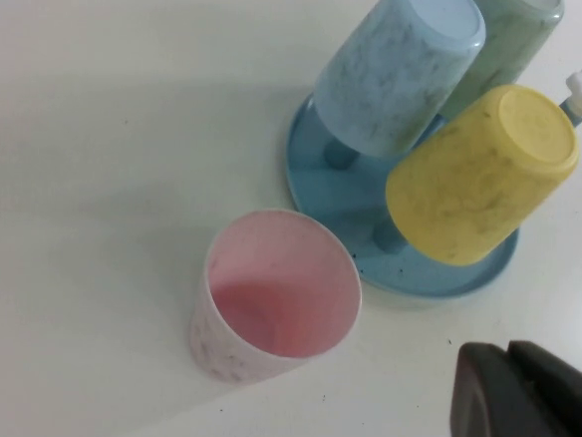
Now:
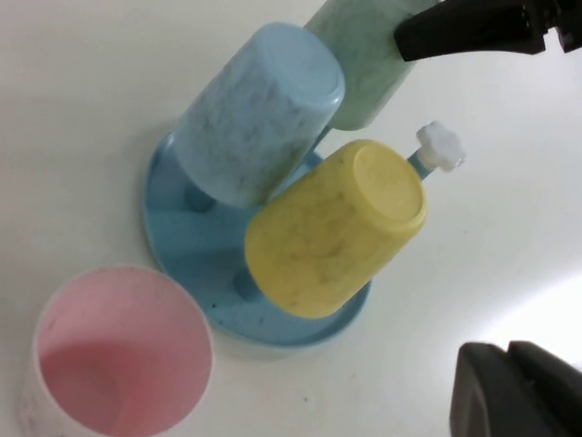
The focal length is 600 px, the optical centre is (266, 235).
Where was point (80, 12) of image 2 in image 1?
out of view
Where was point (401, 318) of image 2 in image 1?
[551, 273]
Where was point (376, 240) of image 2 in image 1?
[524, 179]
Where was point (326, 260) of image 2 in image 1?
[471, 202]
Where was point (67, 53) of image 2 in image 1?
[212, 28]
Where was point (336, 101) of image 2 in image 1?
[476, 45]
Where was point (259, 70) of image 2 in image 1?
[399, 18]
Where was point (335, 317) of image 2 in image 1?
[479, 270]
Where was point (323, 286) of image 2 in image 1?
[468, 229]
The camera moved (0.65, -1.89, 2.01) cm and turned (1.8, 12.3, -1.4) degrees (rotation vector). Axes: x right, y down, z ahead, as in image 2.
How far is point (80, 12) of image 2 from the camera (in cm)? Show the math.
Same point in image 1: out of view, so can't triangulate
Depth ≈ 49.9 cm
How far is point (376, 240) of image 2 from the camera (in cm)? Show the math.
Same point in image 1: (524, 179)
Lens distortion: small
With the camera's turn undone = (524, 179) rotated by (-1.8, -12.3, 1.4) degrees = (383, 205)
Shift in y = 205 - 240 = -35 px
Pixels from centre = 205 - 235 = -30 px
Depth = (focal length · move down - pixels from centre · move ahead) / shift = (600 · (-1.89) - (-30) · 2.01) / (-35) = (-1134 - (-60.3)) / (-35) = -1073.7 / (-35) = 30.7 cm
